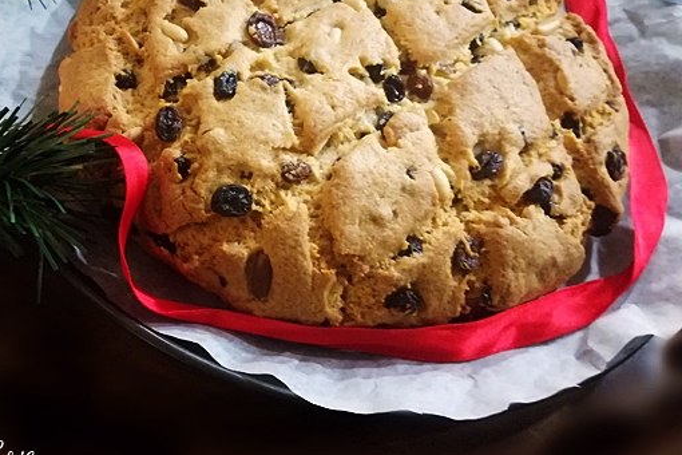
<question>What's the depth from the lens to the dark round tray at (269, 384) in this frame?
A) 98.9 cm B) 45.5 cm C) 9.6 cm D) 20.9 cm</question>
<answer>B) 45.5 cm</answer>
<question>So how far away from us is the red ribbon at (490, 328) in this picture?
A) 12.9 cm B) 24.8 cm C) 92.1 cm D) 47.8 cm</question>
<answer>D) 47.8 cm</answer>
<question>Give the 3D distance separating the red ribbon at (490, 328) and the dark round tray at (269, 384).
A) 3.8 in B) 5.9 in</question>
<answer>A) 3.8 in</answer>
